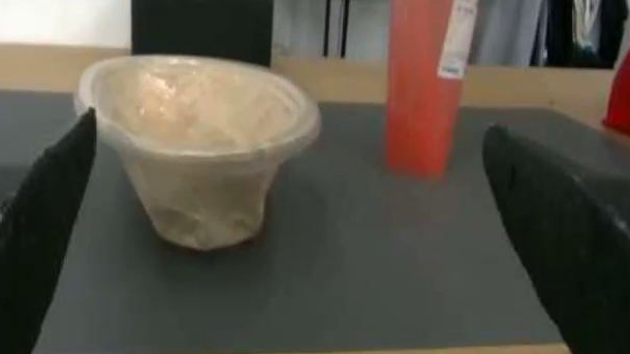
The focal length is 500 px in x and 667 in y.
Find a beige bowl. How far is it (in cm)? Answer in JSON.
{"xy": [196, 126], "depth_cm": 39.7}
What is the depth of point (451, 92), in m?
0.418
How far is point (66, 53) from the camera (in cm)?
78.2
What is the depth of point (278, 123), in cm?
34.9
